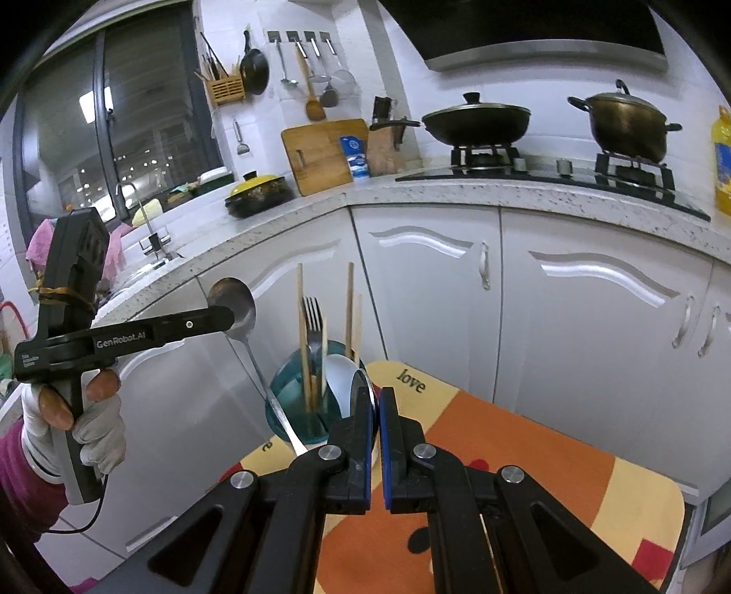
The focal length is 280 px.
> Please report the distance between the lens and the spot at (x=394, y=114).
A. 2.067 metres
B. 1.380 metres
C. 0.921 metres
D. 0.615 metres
C
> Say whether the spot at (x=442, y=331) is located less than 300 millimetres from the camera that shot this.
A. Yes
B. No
B
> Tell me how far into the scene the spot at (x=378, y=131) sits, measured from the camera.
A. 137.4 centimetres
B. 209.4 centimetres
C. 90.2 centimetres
C
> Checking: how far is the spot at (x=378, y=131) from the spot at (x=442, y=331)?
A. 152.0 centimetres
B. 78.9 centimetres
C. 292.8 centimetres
B
